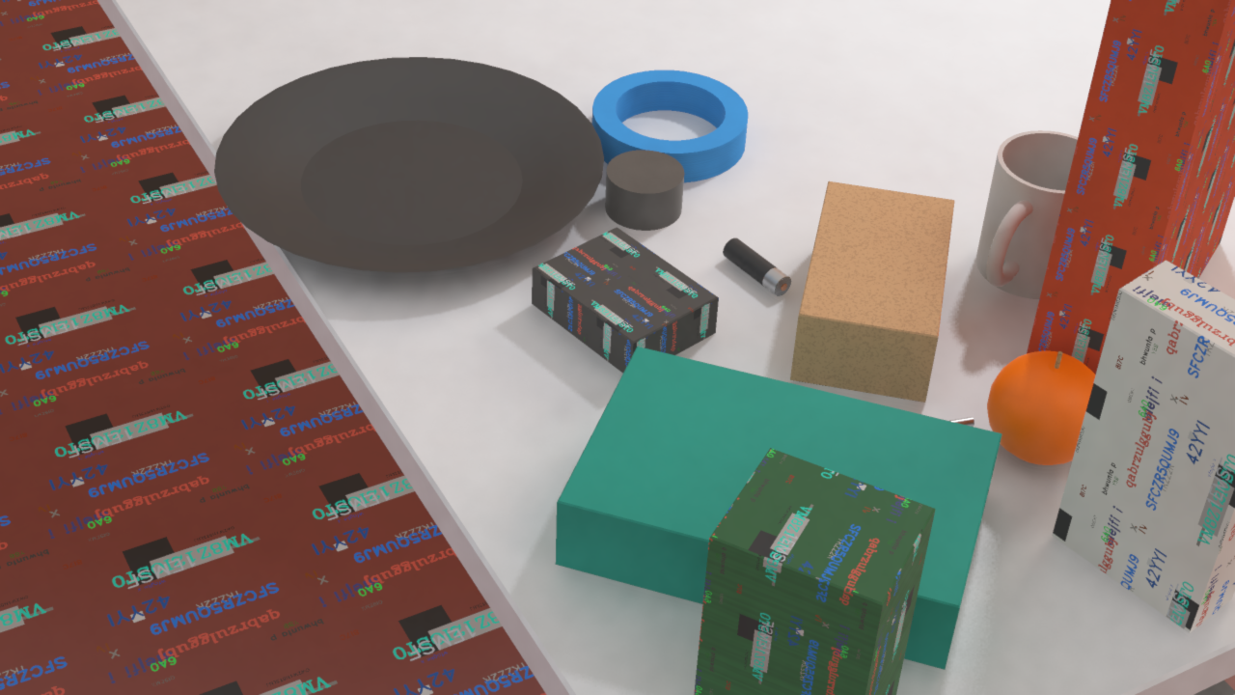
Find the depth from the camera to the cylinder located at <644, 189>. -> 113.9 cm
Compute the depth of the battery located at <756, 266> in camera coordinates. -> 110.7 cm
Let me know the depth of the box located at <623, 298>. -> 105.1 cm
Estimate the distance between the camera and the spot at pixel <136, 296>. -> 215.3 cm
